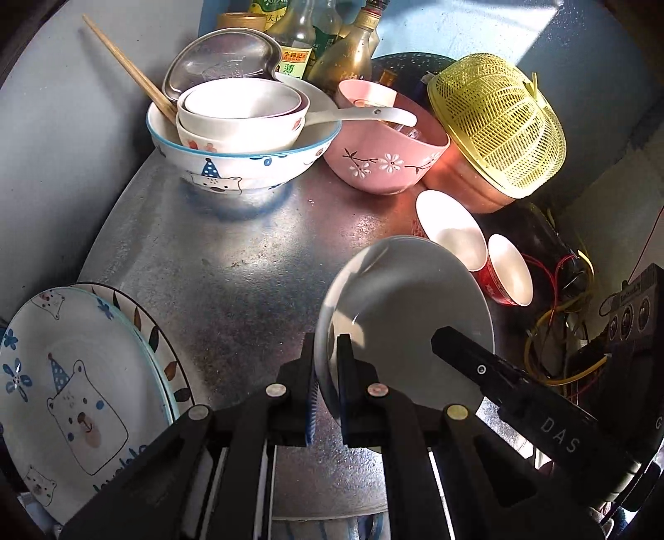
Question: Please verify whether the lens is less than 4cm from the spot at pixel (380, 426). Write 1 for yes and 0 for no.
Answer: 0

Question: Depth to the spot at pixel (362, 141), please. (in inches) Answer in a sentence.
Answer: The range from the camera to the spot at pixel (362, 141) is 9.5in.

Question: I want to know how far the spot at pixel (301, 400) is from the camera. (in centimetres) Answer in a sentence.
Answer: The spot at pixel (301, 400) appears at a camera distance of 7.5cm.

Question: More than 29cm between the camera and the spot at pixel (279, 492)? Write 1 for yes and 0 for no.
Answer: 0

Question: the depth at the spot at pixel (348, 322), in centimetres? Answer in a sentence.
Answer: Along the camera's viewing axis, the spot at pixel (348, 322) is 14.1cm out.

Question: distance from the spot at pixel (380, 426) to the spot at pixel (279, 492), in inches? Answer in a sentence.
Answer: The distance of the spot at pixel (380, 426) from the spot at pixel (279, 492) is about 6.2in.

